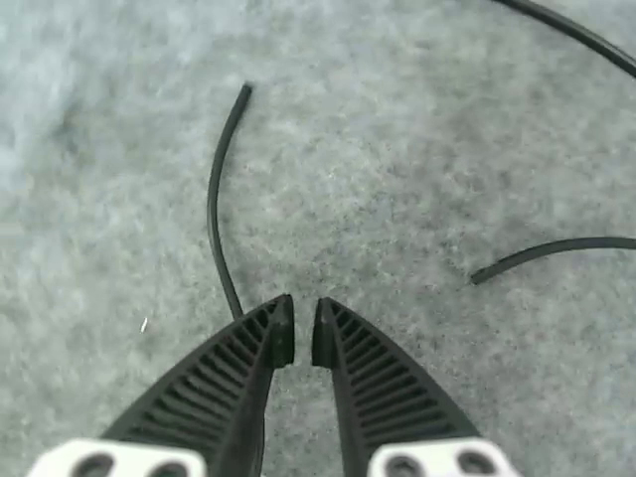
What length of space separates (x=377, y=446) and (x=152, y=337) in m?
0.096

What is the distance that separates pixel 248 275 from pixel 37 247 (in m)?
0.072

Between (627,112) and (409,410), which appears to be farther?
(627,112)

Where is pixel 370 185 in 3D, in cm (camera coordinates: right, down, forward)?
(2.0, -1.7, 15.6)

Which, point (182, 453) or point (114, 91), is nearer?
point (182, 453)

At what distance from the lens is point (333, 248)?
0.154 m

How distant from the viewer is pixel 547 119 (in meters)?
0.160

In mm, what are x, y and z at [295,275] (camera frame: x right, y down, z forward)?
(-6, 14, 153)

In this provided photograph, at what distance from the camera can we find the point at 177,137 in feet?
0.518

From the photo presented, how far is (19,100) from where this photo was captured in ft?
0.522

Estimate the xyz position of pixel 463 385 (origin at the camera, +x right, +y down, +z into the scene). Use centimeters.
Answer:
(4.9, 5.0, 14.9)

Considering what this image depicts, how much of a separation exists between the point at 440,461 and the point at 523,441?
3.71 inches

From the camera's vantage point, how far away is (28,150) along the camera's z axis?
6.18 inches

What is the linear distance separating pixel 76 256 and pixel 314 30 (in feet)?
0.376

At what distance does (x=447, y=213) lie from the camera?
15.5cm

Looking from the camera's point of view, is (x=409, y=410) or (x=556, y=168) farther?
(x=556, y=168)

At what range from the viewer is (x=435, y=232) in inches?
6.09

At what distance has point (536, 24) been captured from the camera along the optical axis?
16.4 centimetres

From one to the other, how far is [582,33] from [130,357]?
194mm

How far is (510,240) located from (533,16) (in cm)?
8.3

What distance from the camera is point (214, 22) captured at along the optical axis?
0.535 feet
